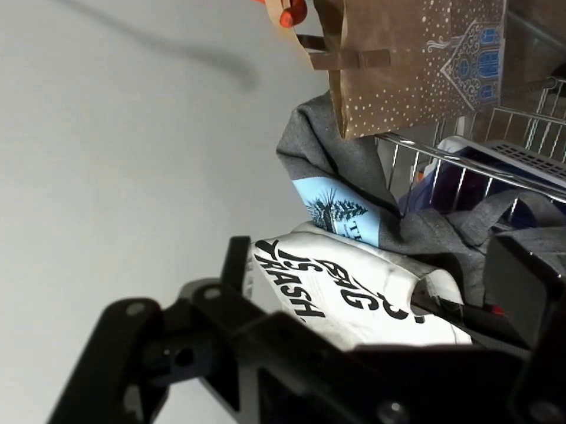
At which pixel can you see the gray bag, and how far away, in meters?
<341, 144>, 0.513 meters
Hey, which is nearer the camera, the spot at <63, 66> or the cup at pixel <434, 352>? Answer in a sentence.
I can't find the cup in this picture.
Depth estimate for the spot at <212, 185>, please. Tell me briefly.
About 0.896 meters.
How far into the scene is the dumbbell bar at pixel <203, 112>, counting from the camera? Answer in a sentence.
I can't find the dumbbell bar in this picture.
